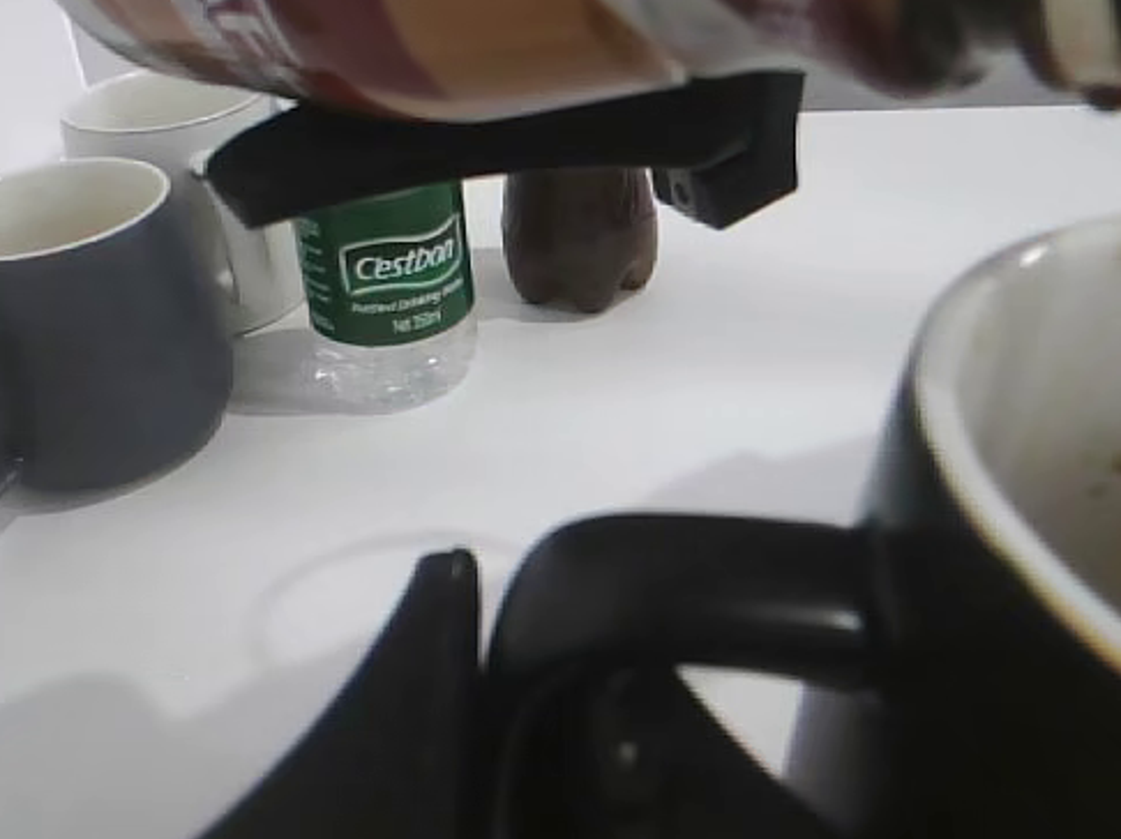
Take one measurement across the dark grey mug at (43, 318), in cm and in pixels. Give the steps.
Actual size ≈ 11.0 cm
Edge pixels: (13, 177), (81, 490)
Apparent size = √((81 − 13)² + (490 − 177)²) = 320 px
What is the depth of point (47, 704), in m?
0.289
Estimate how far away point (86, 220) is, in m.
0.386
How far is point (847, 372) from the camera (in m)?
0.388
